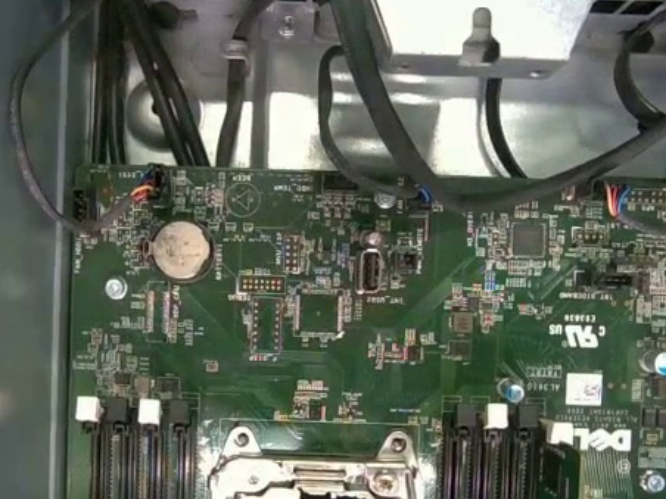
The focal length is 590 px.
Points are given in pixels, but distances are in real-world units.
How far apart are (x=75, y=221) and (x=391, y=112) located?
4.23 inches

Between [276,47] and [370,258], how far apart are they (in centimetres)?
9.2

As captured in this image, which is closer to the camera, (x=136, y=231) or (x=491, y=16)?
(x=491, y=16)

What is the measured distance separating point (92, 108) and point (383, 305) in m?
0.135

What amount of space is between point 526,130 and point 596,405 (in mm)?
107

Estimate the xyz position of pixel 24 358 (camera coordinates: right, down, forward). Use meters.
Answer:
(-0.097, 0.034, 0.176)

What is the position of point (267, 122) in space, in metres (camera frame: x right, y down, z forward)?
(-0.025, -0.048, 0.228)

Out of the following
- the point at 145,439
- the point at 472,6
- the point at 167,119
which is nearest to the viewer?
the point at 472,6

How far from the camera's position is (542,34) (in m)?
0.134

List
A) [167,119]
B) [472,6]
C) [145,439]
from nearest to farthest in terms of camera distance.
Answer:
[472,6] < [145,439] < [167,119]

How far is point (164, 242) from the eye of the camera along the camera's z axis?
0.663 feet

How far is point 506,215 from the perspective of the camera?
21.6 cm

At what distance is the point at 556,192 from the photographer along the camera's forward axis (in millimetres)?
218

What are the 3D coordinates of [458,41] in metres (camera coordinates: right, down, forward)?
(0.027, -0.045, 0.133)

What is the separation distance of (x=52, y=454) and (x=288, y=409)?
84mm

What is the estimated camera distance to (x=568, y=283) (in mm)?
216

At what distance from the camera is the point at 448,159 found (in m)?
0.230

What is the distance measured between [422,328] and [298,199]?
0.065 metres

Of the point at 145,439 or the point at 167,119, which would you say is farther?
the point at 167,119

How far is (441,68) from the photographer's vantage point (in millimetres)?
140

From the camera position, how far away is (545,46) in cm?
13.4

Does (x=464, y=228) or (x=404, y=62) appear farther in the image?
(x=464, y=228)

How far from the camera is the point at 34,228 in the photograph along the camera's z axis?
18.3cm
